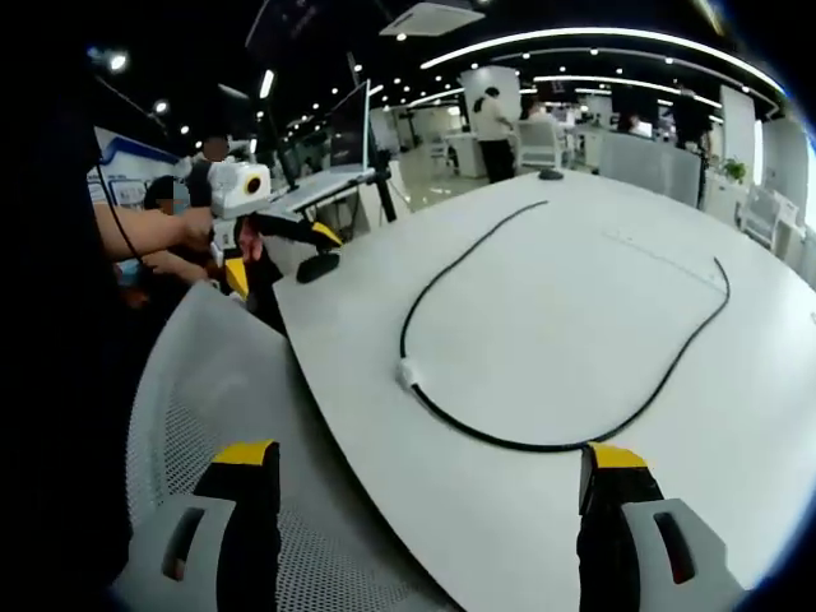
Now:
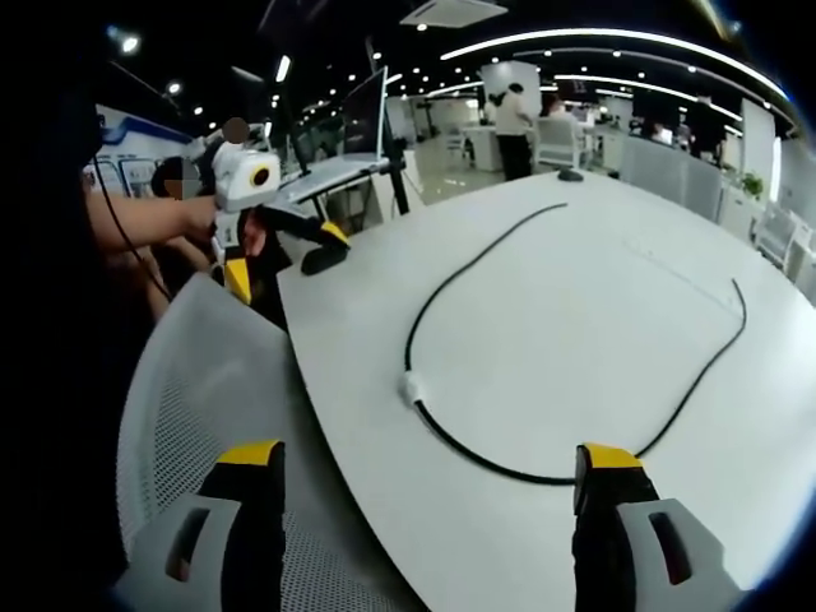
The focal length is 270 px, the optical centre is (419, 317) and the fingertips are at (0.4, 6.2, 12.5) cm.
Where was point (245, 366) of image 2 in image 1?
[248, 372]
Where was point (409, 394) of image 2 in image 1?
[405, 379]
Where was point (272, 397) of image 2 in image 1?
[276, 398]
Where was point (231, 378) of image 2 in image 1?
[235, 383]
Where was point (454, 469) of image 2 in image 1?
[451, 445]
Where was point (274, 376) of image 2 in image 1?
[277, 379]
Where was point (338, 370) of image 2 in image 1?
[338, 365]
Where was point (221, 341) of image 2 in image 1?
[223, 347]
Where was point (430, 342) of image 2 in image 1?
[423, 333]
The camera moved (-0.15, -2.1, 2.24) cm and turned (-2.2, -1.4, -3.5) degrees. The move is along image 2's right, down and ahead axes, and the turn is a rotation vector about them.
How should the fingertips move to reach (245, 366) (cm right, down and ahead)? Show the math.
Same point in image 1: (248, 372)
Lens distortion: too large to triangulate
Depth ≈ 26.2 cm
Right of the camera ≈ -20.2 cm
Down from the camera ≈ 5.7 cm
From the fingertips = (right, down, depth) - fingertips = (-20.2, 5.7, 26.2) - (0.4, 6.2, 12.5) = (-20.6, -0.5, 13.7) cm
If I closed now, would that point be between the fingertips? no
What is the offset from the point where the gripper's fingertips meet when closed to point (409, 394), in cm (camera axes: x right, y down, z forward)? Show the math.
Same point in image 1: (405, 379)
Lens distortion: small
With the camera's turn undone = (405, 379) rotated by (2.2, 1.4, 3.5) degrees = (408, 367)
Shift in y = 367 - 394 = -27 px
Pixels from centre = 367 - 317 = 50 px
Depth = (focal length * move down - pixels from centre * move ahead) / shift = (270 * (-2.1) - 50 * 2.24) / (-27) = (-567 - 112) / (-27) = -679 / (-27) = 25.1 cm
Right of the camera ≈ -1.0 cm
Down from the camera ≈ 7.4 cm
From the fingertips = (right, down, depth) - fingertips = (-1.0, 7.4, 25.1) - (0.4, 6.2, 12.5) = (-1.4, 1.2, 12.6) cm
If I closed now, would that point be between the fingertips? no
